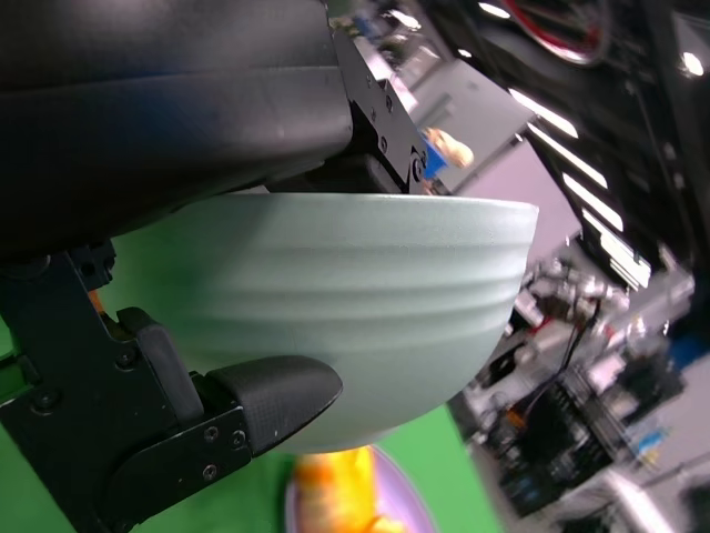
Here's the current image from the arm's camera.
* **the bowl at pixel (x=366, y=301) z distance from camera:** 3.9 in
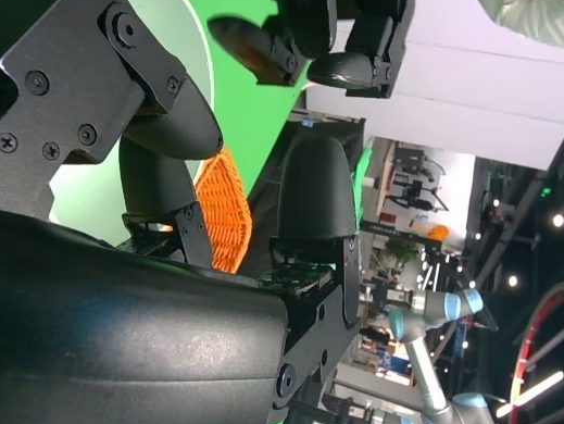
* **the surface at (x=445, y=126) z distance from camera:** 109.3 in
